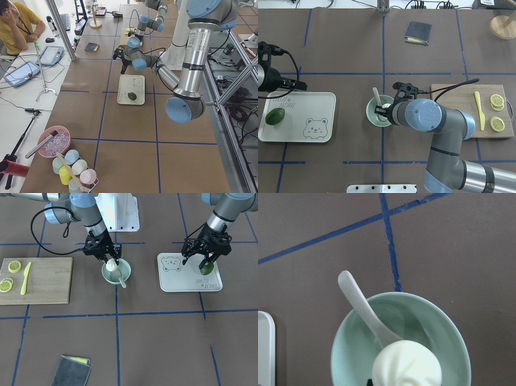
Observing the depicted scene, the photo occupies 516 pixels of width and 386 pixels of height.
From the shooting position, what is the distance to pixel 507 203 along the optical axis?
0.716ft

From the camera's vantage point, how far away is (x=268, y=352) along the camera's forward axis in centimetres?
30.3

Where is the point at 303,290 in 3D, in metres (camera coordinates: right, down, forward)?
(-0.136, 0.003, 0.303)

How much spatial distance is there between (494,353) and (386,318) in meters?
0.123

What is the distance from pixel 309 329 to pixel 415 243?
20.2 cm

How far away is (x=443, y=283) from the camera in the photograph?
0.228m

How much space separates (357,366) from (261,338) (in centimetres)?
20.1

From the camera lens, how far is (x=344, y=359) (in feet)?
0.703

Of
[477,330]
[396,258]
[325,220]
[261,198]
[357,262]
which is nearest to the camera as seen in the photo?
[477,330]

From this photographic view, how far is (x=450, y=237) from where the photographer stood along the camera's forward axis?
23.5 centimetres

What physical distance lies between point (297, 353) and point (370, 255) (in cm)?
18.6

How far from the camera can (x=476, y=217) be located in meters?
0.228

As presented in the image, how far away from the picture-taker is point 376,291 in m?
0.258

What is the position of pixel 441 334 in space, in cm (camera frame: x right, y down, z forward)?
(6.0, 5.1, 20.7)

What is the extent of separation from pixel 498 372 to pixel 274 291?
35.0 centimetres

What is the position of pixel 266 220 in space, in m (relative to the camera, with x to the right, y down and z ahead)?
(-0.240, -0.136, 0.369)

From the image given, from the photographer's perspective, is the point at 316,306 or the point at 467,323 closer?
the point at 467,323

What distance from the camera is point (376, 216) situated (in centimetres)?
27.9

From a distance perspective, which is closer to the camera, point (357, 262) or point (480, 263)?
point (480, 263)

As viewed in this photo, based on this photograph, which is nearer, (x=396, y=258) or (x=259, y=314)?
(x=396, y=258)

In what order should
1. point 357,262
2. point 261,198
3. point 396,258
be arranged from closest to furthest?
point 396,258 → point 357,262 → point 261,198

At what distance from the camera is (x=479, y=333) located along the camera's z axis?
20.6 cm

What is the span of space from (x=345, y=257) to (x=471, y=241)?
0.178 metres
